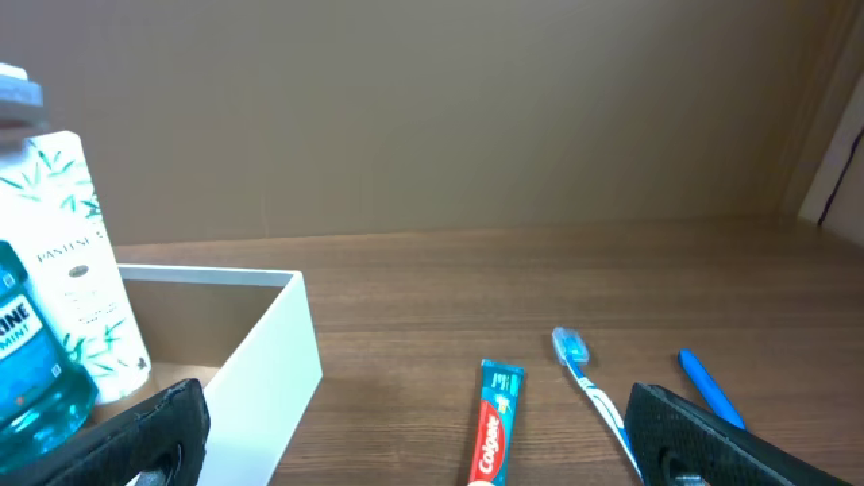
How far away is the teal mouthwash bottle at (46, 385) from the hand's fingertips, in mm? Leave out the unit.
287
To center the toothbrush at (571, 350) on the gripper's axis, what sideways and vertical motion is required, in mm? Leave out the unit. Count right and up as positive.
121, -168
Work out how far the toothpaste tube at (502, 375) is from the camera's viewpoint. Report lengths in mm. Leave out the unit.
348
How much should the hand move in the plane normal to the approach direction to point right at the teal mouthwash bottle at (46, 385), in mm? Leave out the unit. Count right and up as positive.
-230, -116
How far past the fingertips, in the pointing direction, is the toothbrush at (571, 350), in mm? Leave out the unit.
229
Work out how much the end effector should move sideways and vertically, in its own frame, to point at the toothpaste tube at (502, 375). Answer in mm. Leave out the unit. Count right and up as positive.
58, -171
